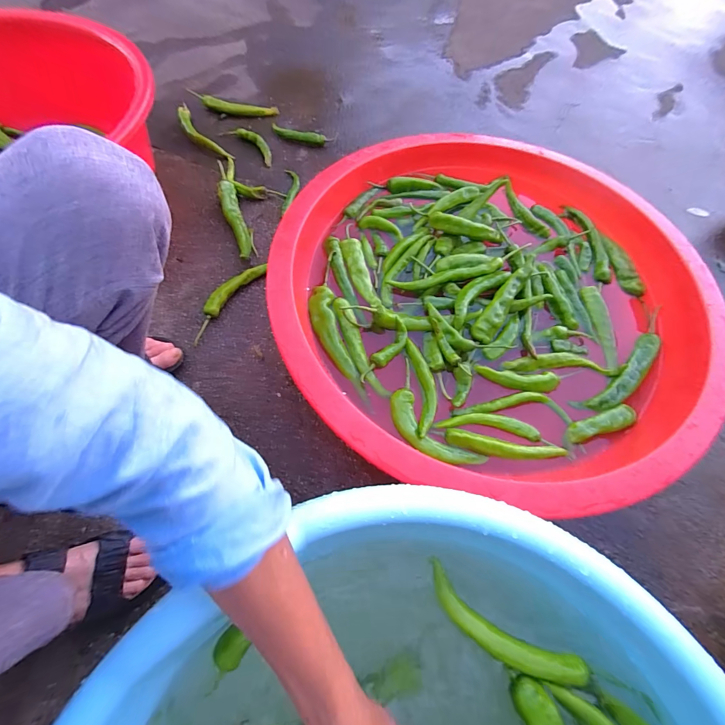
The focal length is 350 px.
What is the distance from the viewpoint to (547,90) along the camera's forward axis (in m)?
1.065

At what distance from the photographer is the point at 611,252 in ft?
1.986

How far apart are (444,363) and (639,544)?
382mm

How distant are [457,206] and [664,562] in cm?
65.3

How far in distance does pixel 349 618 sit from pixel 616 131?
1.329 meters

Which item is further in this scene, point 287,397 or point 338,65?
point 338,65

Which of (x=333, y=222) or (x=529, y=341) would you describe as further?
(x=333, y=222)

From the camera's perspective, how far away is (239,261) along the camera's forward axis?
71.4 cm

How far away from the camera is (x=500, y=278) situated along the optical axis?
55.9cm

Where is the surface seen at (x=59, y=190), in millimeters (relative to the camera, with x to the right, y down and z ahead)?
(-217, -124, 251)

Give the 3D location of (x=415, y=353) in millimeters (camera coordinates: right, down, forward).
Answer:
(81, -15, 528)

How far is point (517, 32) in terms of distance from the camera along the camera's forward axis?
3.840 feet

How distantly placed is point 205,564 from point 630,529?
1.937 ft

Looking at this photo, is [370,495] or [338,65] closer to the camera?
[370,495]

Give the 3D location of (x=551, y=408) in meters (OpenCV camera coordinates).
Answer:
(0.277, 0.065, 0.505)

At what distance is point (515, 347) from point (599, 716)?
40.3 centimetres

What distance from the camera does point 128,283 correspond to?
1.027 ft

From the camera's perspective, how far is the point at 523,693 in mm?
310

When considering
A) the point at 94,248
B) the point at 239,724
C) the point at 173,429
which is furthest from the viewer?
the point at 239,724

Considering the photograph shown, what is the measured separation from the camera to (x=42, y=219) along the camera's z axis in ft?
0.839

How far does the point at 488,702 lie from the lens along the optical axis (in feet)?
1.077

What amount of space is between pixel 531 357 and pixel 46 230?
1.853 ft

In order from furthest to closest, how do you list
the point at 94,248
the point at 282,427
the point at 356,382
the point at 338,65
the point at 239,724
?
the point at 338,65 → the point at 282,427 → the point at 356,382 → the point at 239,724 → the point at 94,248
